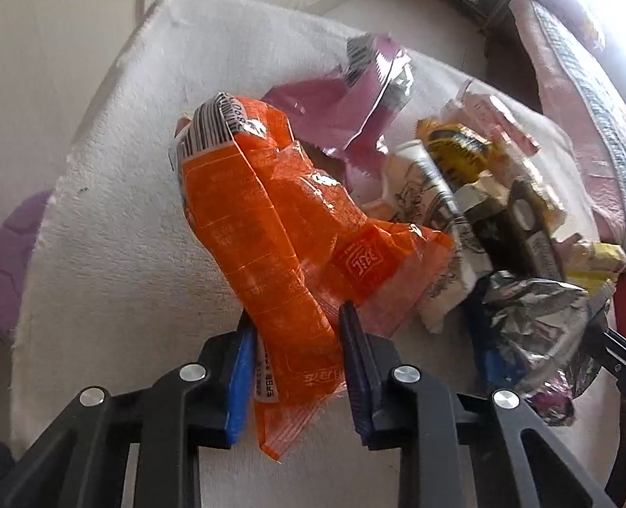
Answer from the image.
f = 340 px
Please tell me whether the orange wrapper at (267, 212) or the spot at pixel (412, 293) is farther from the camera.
the spot at pixel (412, 293)
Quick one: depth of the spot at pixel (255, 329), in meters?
0.104 meters
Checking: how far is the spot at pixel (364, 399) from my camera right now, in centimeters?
7.4 centimeters
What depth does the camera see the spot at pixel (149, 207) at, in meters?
0.148 meters
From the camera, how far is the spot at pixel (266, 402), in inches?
4.1 inches
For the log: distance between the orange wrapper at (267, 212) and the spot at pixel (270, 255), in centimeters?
1.2 centimeters
